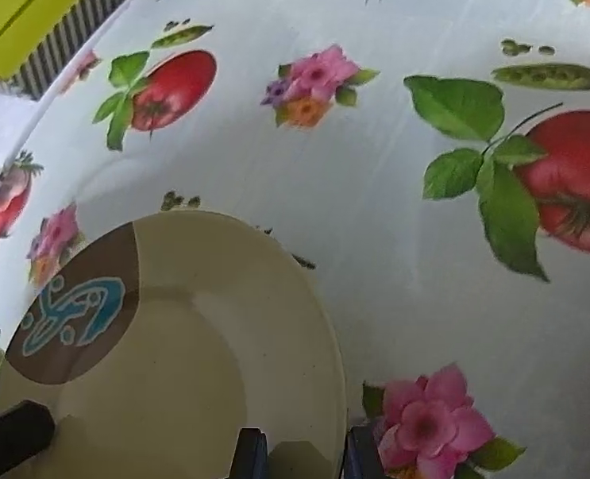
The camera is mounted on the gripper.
Taking depth into account, the point at 279,432 and the point at 9,268 are twenty-six centimetres apart.
Taking depth into account, the point at 278,52 and the point at 418,156 are twelve centimetres apart.
Taking depth into account, the point at 474,353 and the point at 541,71 are thirteen centimetres apart.
